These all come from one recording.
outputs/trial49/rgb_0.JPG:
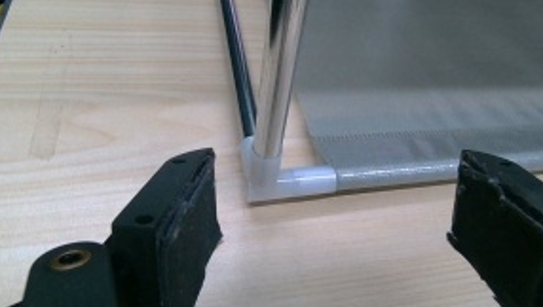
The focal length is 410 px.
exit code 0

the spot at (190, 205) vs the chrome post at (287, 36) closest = spot at (190, 205)
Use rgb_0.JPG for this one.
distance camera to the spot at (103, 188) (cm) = 17
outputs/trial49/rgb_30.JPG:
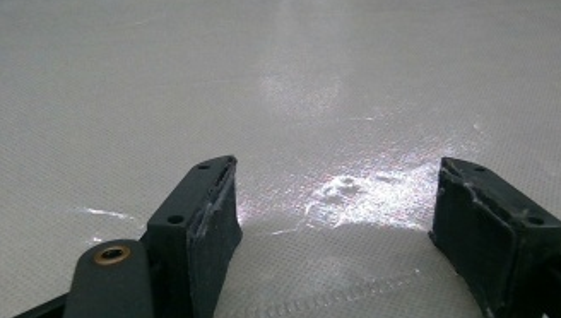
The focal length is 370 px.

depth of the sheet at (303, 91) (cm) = 22
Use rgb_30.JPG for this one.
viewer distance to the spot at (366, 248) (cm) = 12
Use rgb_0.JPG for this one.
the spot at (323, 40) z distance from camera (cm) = 25
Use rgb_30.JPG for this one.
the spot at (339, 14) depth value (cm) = 31
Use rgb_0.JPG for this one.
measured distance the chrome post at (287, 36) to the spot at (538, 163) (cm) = 15
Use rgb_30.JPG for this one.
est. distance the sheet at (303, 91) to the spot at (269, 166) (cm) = 7
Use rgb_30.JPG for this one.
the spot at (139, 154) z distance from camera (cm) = 18
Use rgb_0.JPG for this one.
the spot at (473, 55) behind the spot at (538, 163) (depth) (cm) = 7
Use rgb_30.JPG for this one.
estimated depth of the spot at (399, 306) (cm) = 10
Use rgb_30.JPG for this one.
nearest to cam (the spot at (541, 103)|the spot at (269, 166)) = spot at (269, 166)
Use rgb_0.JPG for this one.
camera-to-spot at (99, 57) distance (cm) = 22
